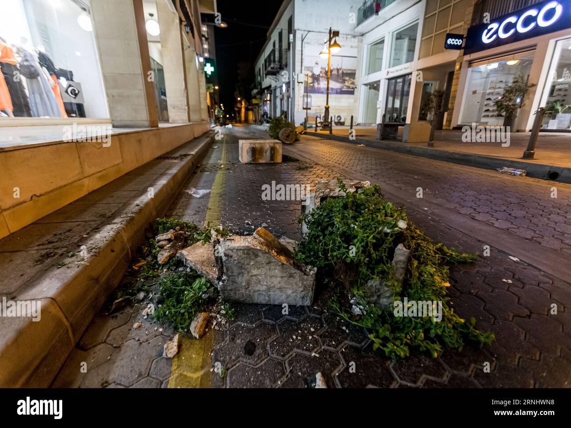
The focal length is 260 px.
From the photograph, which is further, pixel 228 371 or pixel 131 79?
pixel 131 79

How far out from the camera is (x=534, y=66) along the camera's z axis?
12.1 metres

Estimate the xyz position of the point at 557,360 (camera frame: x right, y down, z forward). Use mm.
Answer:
(1677, 902, 1580)

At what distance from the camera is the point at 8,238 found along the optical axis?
7.34 feet

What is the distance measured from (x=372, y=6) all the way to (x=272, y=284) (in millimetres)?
29057

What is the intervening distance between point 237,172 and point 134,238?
4.53 m

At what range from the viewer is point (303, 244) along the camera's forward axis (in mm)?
2254

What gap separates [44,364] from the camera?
4.54 feet

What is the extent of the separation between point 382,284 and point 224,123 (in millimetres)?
50259

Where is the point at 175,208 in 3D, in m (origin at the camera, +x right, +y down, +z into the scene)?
(-1.84, -0.09, 4.32)

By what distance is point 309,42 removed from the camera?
26.5 meters

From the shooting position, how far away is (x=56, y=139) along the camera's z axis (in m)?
3.11

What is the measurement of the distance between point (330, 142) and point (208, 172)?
10522mm

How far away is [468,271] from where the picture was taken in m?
2.53

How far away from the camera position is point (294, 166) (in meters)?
7.81

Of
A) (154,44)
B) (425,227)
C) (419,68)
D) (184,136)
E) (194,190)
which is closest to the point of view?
(425,227)

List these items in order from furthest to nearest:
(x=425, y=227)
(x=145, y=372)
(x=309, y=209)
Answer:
1. (x=425, y=227)
2. (x=309, y=209)
3. (x=145, y=372)

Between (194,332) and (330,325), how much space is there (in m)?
0.96

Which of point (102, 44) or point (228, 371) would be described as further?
point (102, 44)

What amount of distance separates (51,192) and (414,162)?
9.07m

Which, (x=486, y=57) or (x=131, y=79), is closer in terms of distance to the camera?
(x=131, y=79)

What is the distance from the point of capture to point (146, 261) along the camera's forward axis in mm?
2668

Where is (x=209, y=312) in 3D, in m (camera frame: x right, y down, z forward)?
(-0.58, 0.76, 1.97)
